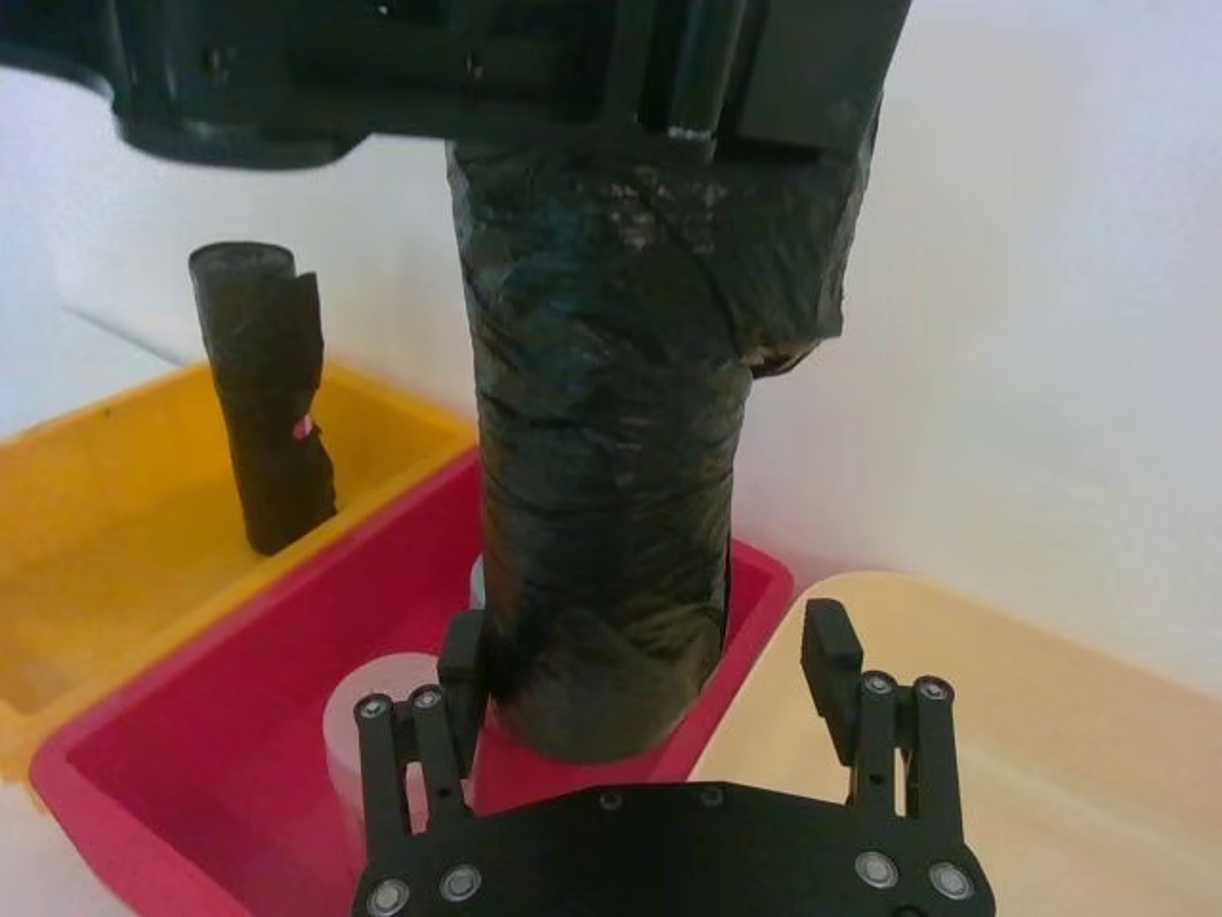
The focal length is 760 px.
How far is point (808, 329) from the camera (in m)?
0.111
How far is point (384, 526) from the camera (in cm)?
34.0
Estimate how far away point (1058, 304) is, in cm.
26.9
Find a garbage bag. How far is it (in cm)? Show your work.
Location: (260, 319)
Edges: (221, 402), (320, 383)
Span in pixels = √((320 - 221)² + (402 - 383)²) = 101 px
True span ≈ 4.6 cm
Distance from the camera = focal length × true span / span in pixels = 760 × 4.6 / 101 = 34.6 cm
